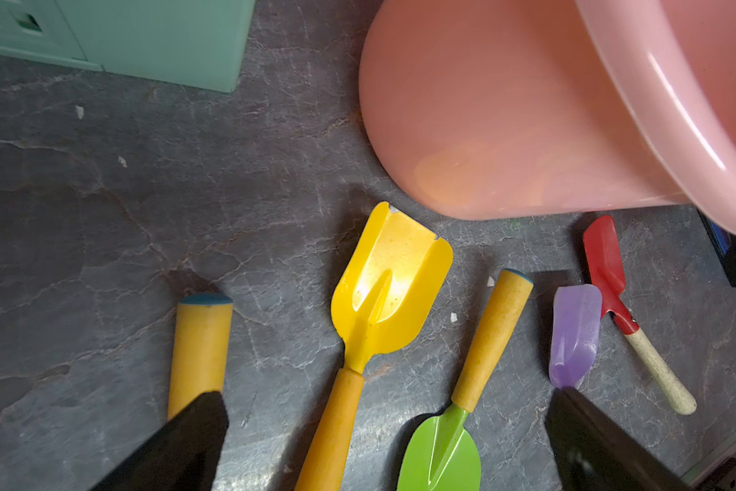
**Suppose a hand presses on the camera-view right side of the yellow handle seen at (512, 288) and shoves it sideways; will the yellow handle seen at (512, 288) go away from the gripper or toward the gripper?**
toward the gripper

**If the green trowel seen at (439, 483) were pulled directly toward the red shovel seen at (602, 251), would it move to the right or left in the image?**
right

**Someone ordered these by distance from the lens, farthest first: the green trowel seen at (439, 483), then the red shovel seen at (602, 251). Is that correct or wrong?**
wrong

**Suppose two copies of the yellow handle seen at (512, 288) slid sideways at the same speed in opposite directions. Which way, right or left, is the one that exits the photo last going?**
left

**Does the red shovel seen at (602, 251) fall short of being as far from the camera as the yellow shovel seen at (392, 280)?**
no

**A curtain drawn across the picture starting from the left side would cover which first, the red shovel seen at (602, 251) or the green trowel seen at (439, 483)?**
the green trowel

